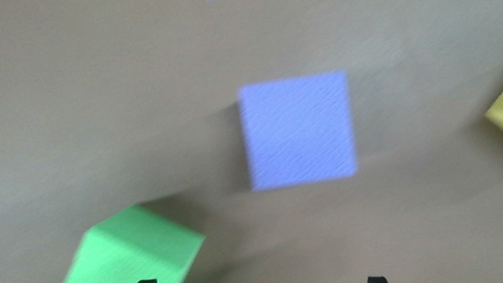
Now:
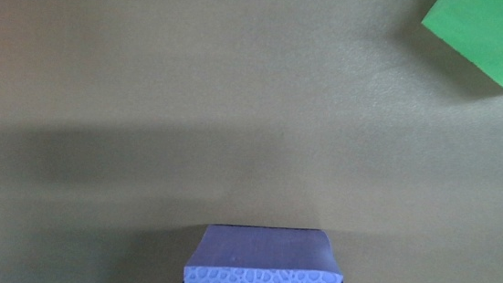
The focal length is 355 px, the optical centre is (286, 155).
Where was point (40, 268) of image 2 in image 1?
out of view
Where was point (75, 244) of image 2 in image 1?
out of view
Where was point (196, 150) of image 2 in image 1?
out of view
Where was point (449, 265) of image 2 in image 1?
out of view
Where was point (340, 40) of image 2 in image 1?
out of view
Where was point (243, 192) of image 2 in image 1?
out of view
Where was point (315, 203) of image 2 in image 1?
out of view
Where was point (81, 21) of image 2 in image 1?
out of view
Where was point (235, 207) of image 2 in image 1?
out of view
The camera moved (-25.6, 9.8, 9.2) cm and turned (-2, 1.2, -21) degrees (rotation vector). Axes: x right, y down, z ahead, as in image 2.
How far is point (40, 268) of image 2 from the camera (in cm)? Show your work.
Match in image 1: out of view, so can't triangulate
Depth ~ 18.7 cm
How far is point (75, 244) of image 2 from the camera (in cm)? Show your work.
Match in image 1: out of view, so can't triangulate
Depth ~ 18.6 cm
